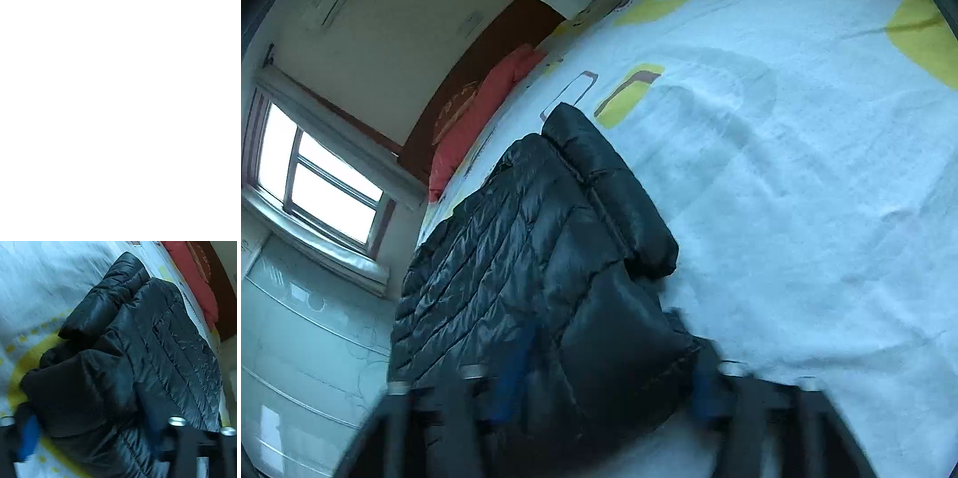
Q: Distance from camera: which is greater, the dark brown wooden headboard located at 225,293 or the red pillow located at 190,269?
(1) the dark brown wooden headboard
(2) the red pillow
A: 1
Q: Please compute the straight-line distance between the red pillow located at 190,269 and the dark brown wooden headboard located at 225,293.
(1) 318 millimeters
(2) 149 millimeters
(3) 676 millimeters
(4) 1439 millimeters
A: 3
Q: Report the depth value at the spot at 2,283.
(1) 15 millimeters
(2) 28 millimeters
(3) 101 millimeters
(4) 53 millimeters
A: 3
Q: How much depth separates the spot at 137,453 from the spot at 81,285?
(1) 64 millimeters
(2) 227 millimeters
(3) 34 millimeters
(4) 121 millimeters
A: 1
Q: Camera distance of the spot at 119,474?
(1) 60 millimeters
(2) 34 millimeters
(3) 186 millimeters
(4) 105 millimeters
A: 4
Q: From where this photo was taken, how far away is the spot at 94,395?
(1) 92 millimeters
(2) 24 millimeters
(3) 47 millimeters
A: 1
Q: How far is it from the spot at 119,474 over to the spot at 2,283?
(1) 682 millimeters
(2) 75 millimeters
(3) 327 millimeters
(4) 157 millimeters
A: 4
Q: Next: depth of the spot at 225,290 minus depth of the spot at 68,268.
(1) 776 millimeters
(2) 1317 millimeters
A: 2
